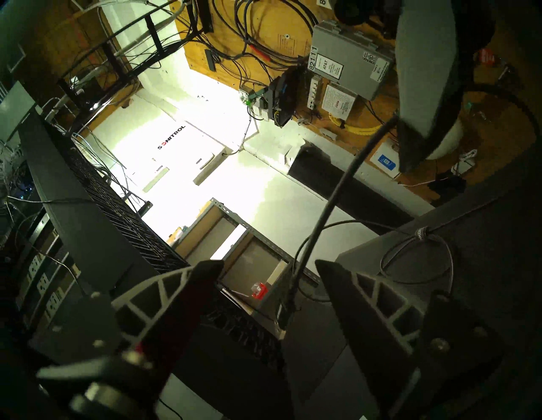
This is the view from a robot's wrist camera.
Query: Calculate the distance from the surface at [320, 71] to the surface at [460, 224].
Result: 101.5 cm
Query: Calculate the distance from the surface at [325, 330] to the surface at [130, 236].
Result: 51.2 cm
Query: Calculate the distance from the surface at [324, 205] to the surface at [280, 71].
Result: 114.2 cm
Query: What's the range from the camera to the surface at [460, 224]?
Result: 18.6 cm
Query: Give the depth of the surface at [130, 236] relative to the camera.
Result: 51.0 cm
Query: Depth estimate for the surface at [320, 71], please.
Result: 93.7 cm
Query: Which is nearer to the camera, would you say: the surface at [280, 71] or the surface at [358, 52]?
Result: the surface at [358, 52]
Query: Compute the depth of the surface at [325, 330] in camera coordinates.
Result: 34.5 cm
